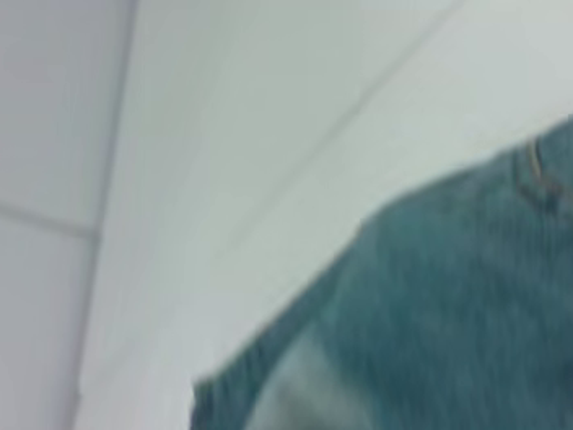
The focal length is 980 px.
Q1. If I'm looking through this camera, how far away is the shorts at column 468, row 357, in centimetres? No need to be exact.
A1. Approximately 38 cm.

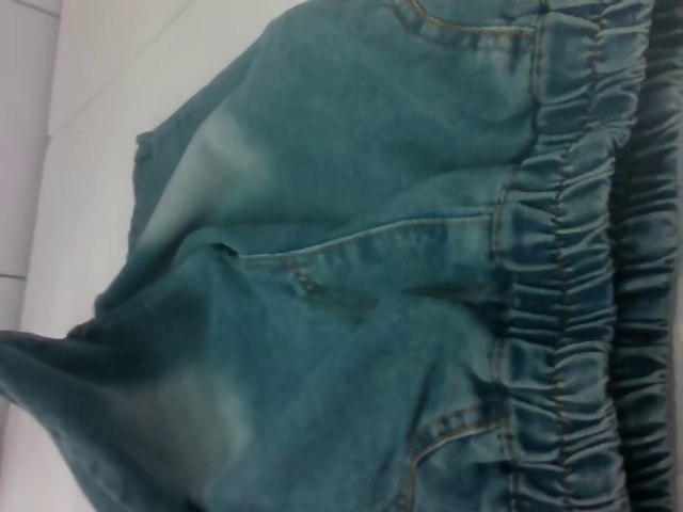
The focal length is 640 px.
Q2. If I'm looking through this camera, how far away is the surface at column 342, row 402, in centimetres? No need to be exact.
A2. Approximately 32 cm.

